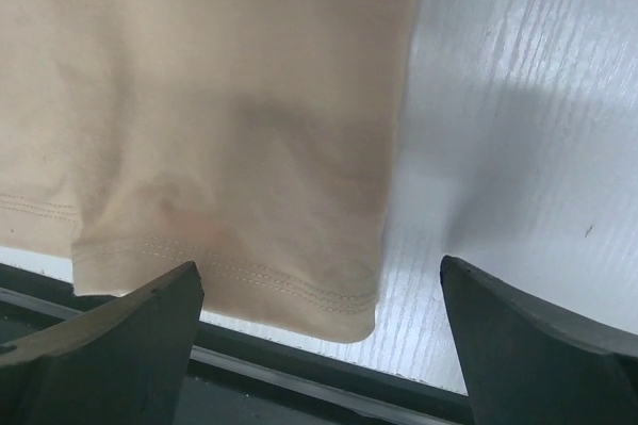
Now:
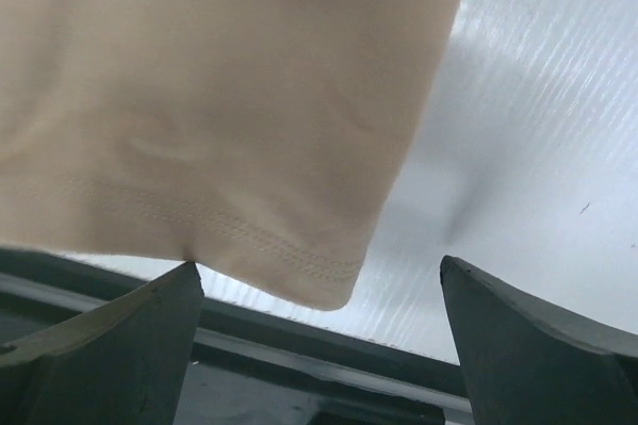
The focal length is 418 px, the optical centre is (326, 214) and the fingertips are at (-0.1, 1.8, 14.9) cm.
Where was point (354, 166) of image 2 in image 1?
[347, 208]
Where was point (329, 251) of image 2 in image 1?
[337, 286]
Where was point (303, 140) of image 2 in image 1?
[301, 191]
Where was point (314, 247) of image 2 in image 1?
[324, 284]
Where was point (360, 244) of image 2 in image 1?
[363, 278]
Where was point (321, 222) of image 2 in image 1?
[325, 260]
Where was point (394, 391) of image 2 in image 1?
out of view
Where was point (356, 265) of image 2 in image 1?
[365, 298]
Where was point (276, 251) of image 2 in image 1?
[295, 291]
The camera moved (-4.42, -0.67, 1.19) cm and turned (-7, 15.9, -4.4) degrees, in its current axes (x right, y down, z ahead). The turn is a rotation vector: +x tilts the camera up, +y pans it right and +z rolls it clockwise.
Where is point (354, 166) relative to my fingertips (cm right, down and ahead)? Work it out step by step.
Same point in image 1: (347, 208)
Lens distortion: small
Corrected for the turn = (347, 208) rotated by (7, -15.9, 4.4) degrees = (231, 153)
Disparity in x = 231 - 354 = -123 px
Pixels from centre = 231 - 326 = -95 px
Depth = (focal length * move right - pixels from centre * move ahead) / disparity = (418 * (-4.42) - (-95) * 1.19) / (-123) = (-1847.56 - (-113.05)) / (-123) = -1734.51 / (-123) = 14.1 cm
Right of the camera = (x - centre x) * depth / focal length = (354 - 326) * 14.1 / 418 = 0.9 cm
Down from the camera = (y - centre y) * depth / focal length = (166 - 214) * 14.1 / 418 = -1.6 cm
From the fingertips = (right, down, depth) - fingertips = (0.9, -1.6, 14.1) - (-0.1, 1.8, 14.9) = (1.0, -3.4, -0.8) cm
Between the fingers? no
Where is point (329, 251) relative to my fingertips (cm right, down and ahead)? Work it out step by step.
Same point in image 1: (337, 286)
Lens distortion: small
Corrected for the turn = (337, 286) rotated by (7, -15.9, 4.4) degrees = (216, 232)
Disparity in x = 216 - 329 = -113 px
Pixels from centre = 216 - 326 = -110 px
Depth = (focal length * move right - pixels from centre * move ahead) / disparity = (418 * (-4.42) - (-110) * 1.19) / (-113) = (-1847.56 - (-130.9)) / (-113) = -1716.66 / (-113) = 15.2 cm
Right of the camera = (x - centre x) * depth / focal length = (329 - 326) * 15.2 / 418 = 0.1 cm
Down from the camera = (y - centre y) * depth / focal length = (251 - 214) * 15.2 / 418 = 1.3 cm
From the fingertips = (right, down, depth) - fingertips = (0.1, 1.3, 15.2) - (-0.1, 1.8, 14.9) = (0.2, -0.5, 0.3) cm
Between the fingers? yes
